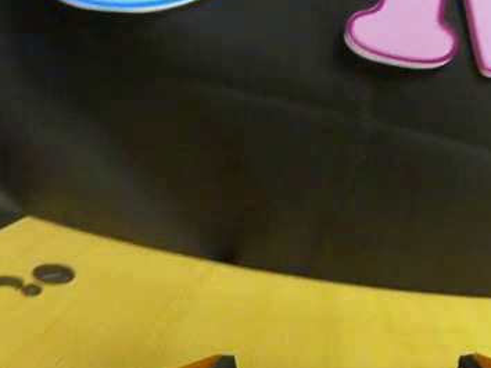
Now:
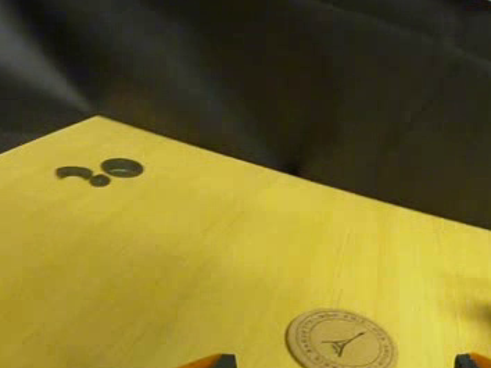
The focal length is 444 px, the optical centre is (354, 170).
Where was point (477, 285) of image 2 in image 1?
[432, 361]
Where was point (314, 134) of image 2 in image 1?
[242, 220]
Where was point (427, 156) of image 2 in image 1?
[362, 231]
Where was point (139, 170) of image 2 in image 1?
[70, 275]
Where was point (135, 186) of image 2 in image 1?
[68, 292]
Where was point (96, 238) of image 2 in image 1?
[35, 355]
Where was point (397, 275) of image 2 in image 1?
[345, 364]
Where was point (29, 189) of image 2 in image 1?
out of view
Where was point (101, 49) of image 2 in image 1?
[20, 147]
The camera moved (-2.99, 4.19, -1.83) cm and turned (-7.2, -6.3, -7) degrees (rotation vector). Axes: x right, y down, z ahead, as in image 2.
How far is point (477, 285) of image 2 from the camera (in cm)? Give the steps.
Match in image 1: (432, 361)
Lens distortion: too large to triangulate
Estimated depth ≈ 45.7 cm
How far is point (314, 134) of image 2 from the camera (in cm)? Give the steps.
Match in image 1: (242, 220)
Lens distortion: too large to triangulate
Estimated depth ≈ 56.3 cm
